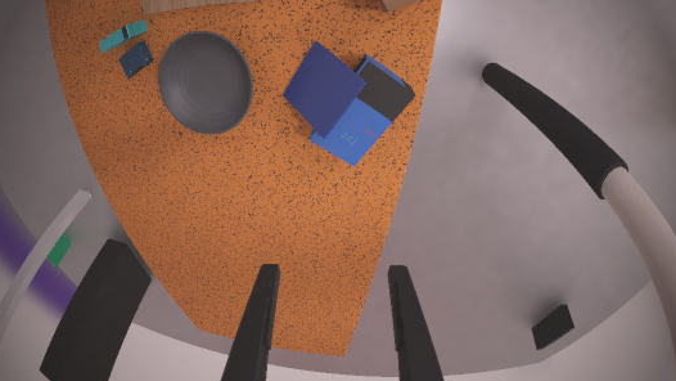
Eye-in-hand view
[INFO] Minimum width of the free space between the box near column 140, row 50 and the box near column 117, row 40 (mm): 10
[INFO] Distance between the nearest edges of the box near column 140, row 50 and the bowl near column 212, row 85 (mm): 36
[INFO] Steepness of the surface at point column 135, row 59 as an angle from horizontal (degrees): 1
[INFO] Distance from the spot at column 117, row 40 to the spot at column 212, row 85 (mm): 156
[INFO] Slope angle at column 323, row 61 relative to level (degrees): 35
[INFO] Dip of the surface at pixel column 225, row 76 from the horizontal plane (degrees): 0
